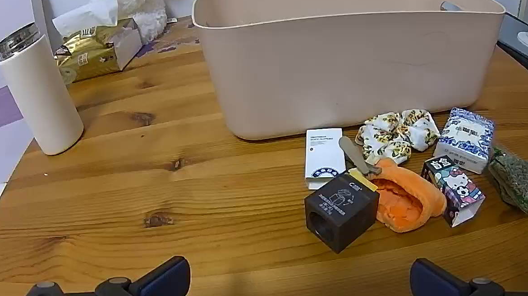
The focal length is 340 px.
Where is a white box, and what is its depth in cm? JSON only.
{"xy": [324, 157], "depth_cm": 27.2}
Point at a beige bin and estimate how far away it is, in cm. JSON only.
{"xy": [329, 47], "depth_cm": 24.1}
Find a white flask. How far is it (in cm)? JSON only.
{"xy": [29, 67], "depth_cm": 24.9}
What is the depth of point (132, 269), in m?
0.22
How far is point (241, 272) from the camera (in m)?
0.22
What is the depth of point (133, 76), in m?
0.45
